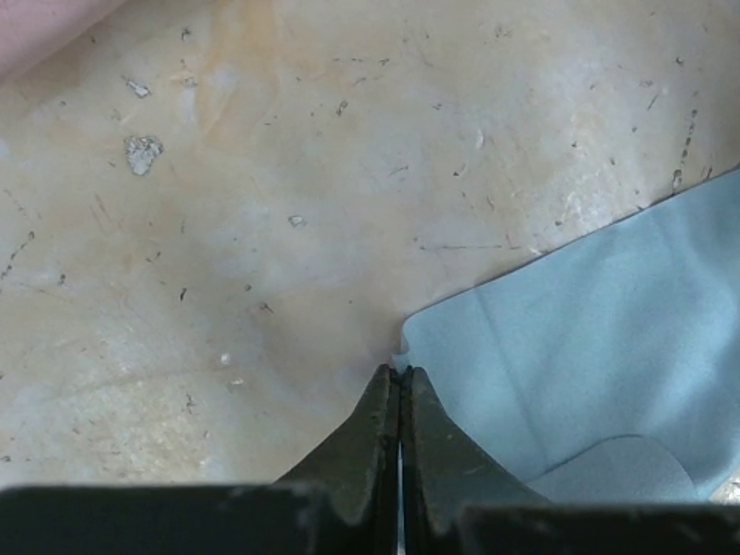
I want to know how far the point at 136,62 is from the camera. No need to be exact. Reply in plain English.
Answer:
From the lens, the point at 136,62 is about 6 in away.
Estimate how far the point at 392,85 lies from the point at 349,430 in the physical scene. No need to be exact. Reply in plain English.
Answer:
The estimated distance from the point at 392,85 to the point at 349,430 is 3 in.
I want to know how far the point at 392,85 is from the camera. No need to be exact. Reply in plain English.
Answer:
The depth at the point at 392,85 is 6 in.
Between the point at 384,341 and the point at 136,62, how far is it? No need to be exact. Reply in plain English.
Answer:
Between the point at 136,62 and the point at 384,341, the distance is 3 in.
